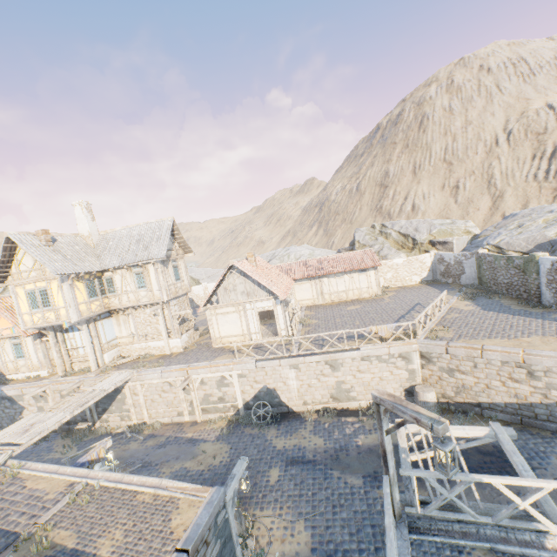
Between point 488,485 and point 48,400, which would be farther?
point 48,400

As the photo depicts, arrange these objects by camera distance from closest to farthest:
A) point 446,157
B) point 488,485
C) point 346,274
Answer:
point 488,485 → point 346,274 → point 446,157

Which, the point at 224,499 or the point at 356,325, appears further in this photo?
the point at 356,325

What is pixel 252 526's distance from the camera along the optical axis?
32.4 ft

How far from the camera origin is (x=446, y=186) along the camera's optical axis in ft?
172

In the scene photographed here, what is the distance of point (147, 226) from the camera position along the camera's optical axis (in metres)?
21.3

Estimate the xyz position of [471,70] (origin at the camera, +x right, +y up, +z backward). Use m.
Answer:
(48.58, 52.53, -70.19)

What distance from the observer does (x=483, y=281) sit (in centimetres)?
2311

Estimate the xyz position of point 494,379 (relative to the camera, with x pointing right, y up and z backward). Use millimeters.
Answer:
(9992, -4644, -12867)

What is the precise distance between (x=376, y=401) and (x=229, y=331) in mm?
15436

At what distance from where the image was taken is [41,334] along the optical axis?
20.8m

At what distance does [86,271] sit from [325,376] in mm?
16744

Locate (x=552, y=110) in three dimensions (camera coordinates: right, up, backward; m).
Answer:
(48.50, 29.84, -49.34)

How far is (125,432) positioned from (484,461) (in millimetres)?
18630

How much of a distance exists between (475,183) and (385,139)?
124 ft

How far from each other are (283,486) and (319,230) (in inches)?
2661

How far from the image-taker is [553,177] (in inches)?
1556

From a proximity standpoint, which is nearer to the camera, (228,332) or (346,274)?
(228,332)

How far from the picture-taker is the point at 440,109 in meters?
66.9

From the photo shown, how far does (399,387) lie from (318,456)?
597cm

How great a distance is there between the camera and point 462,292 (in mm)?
23172

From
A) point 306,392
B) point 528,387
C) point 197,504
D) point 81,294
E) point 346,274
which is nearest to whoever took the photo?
point 197,504

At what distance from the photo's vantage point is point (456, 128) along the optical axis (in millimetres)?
60406
